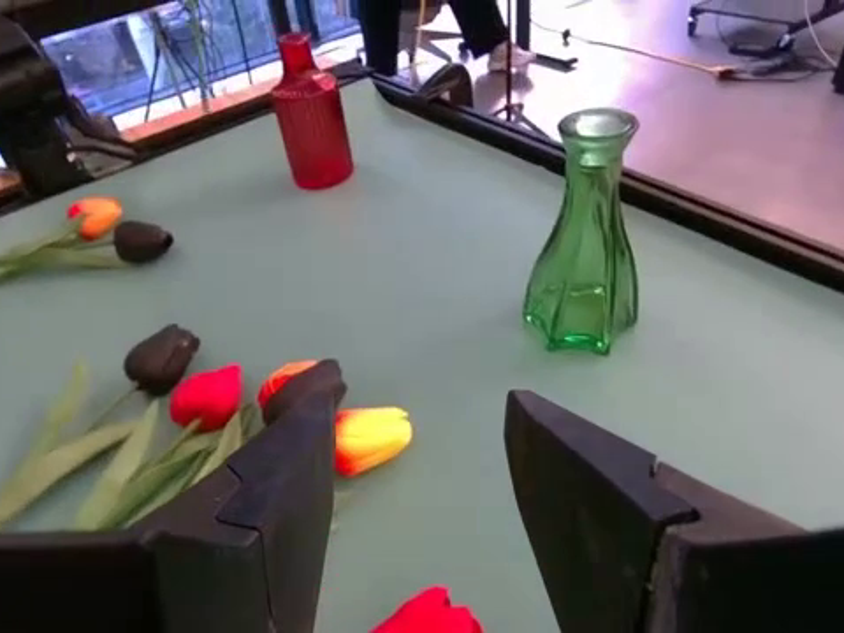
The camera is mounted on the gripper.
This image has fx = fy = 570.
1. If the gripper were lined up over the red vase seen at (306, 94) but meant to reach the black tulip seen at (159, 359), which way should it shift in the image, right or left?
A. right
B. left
B
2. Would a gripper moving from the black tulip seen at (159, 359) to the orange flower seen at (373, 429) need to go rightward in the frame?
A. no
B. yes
B
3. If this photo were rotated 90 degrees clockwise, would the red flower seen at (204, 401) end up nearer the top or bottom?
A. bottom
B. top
B
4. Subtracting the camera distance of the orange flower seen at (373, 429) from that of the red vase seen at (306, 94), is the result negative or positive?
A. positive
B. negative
A
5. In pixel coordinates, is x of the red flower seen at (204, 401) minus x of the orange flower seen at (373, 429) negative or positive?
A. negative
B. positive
A
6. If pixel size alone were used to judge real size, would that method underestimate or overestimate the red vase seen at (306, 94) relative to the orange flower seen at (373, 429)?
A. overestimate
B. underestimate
B
